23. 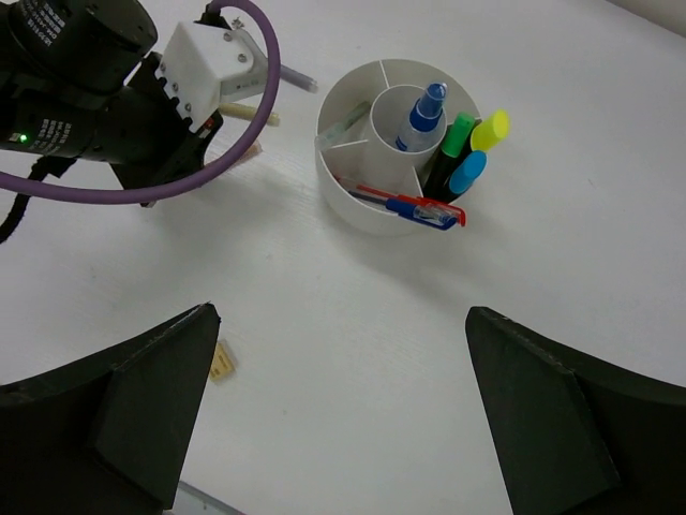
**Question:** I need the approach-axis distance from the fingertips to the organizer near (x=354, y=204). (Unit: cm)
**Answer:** approximately 18.3 cm

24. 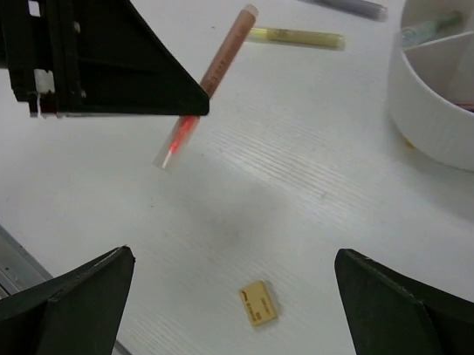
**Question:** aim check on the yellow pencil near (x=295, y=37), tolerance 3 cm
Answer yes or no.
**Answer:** no

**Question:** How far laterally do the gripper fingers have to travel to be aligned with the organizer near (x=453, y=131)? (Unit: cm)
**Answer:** right by 14.4 cm

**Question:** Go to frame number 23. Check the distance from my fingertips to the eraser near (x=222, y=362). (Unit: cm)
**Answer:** approximately 27.4 cm

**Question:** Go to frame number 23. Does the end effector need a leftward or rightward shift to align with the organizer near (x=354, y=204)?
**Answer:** right

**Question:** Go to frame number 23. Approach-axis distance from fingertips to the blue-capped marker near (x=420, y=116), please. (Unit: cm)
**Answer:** approximately 20.8 cm

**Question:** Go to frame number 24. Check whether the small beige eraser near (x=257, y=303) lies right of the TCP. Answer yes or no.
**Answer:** yes

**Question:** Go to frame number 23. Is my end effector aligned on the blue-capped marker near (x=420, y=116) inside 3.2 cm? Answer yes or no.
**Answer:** no

